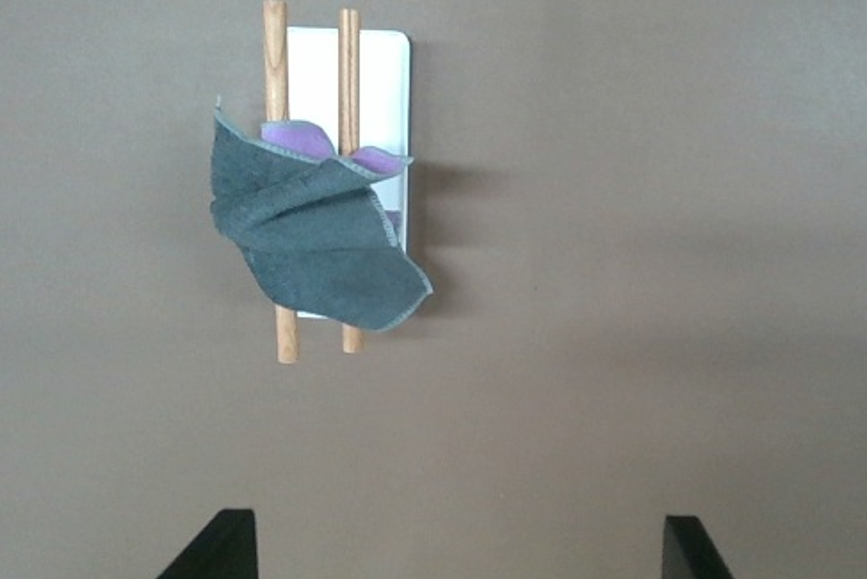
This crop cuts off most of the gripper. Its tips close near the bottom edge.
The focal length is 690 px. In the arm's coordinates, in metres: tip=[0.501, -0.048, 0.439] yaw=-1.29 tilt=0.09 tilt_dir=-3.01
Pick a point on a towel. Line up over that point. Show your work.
Towel: at (305, 218)
Going straight down, the gripper lands at: (501, 272)
Error right in the image ≈ -0.122 m
Error up in the image ≈ 0.060 m
Image right, in the arm's axes = (cos(yaw), sin(yaw)) = (cos(-1.29), sin(-1.29)) = (0.277, -0.961)
Image up, in the arm's axes = (-sin(yaw), cos(yaw)) = (0.961, 0.277)
Move = error right * image right + error up * image up = -0.122 * (0.277, -0.961) + 0.060 * (0.961, 0.277) = (0.024, 0.134) m
New position = tip + move = (0.501, -0.048) + (0.024, 0.134) = (0.525, 0.086) m
Length of the move = sqrt(0.024^2 + 0.134^2) = 0.136 m
Already lined up (within 0.02 m)? 0.136 >= 0.02, so no
